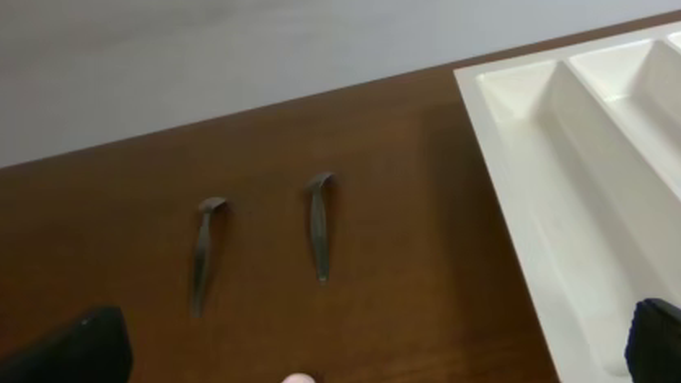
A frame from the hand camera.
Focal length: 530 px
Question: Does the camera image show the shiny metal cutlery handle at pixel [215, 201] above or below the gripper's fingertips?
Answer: above

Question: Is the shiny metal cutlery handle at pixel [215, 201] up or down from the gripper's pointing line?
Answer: down

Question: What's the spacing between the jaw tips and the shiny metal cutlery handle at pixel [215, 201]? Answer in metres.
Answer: approx. 0.401 m

